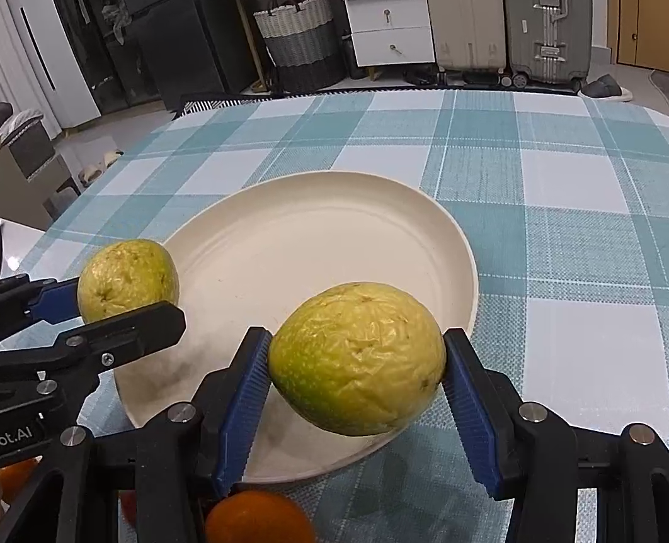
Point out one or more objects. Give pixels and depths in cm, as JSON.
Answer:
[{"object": "orange", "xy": [259, 539], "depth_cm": 11.0}]

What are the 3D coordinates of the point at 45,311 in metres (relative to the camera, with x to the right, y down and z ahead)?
(-0.147, 0.023, 0.155)

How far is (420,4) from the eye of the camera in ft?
4.33

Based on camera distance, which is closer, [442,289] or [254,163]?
[442,289]

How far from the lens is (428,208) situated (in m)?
0.22

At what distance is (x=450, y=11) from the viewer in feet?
4.25

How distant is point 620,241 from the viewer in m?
0.19

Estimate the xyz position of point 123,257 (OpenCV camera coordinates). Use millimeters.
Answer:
(-97, -5, 159)

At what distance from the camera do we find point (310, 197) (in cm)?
28.1

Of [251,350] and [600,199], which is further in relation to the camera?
[600,199]

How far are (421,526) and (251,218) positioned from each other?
238 millimetres

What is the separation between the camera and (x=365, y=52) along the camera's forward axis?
1.59 m

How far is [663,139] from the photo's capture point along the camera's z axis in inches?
9.81

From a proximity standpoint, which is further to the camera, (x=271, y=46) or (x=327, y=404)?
(x=271, y=46)

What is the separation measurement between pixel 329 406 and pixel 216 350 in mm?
137

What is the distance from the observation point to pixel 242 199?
29.0cm

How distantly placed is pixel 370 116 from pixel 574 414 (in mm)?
339

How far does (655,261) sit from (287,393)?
0.22 meters
